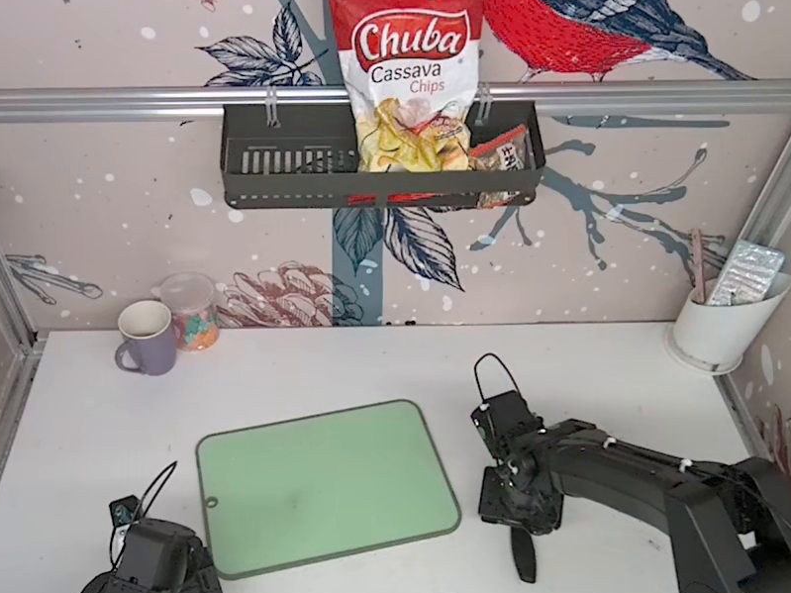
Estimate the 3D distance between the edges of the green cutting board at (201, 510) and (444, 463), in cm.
35.6
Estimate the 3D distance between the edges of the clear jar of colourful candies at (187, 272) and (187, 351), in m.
0.13
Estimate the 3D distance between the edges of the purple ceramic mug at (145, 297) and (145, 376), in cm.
12.5
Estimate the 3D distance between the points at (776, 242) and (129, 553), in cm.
104.2
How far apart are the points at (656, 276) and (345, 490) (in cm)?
65.6
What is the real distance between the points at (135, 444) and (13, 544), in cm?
21.6
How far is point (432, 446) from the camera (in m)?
1.07
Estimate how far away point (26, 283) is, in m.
1.20
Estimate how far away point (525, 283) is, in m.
1.23
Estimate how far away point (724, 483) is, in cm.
57.2
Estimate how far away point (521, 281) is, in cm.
123.2
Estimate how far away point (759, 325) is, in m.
1.09
